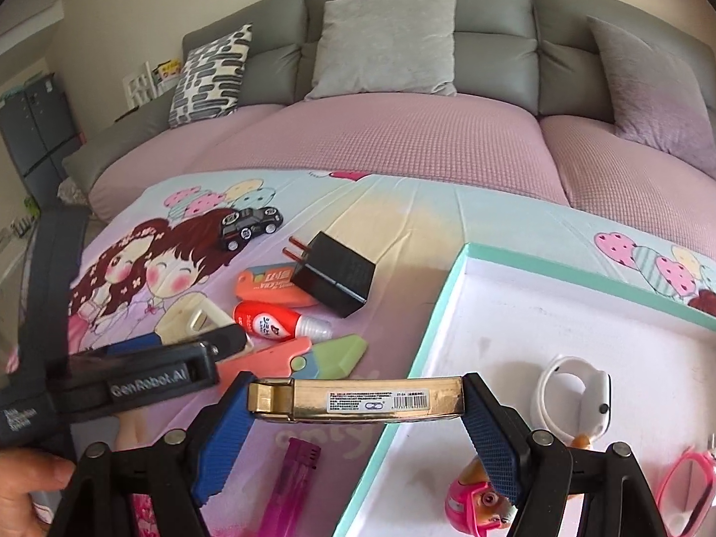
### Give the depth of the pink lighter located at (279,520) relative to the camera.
Roughly 13.2 cm from the viewpoint.

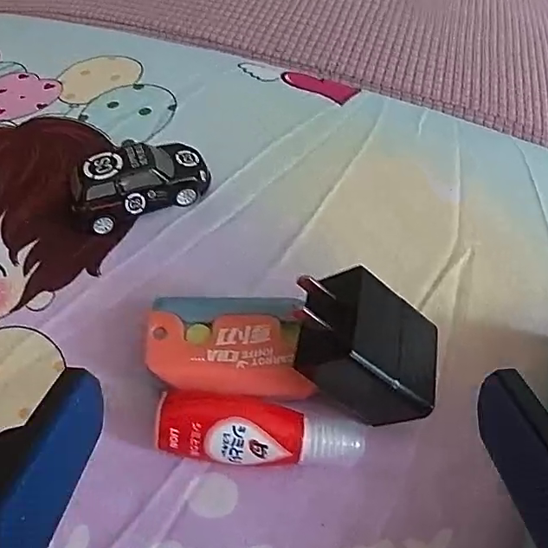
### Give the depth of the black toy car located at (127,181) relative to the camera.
Roughly 24.0 cm from the viewpoint.

